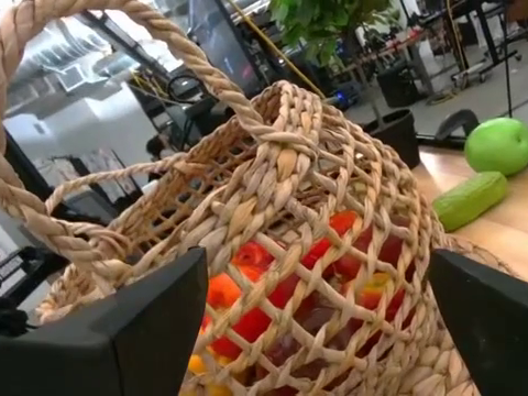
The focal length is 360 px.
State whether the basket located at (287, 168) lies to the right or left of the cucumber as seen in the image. left
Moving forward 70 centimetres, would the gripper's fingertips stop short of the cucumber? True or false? false
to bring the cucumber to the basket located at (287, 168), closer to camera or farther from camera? closer
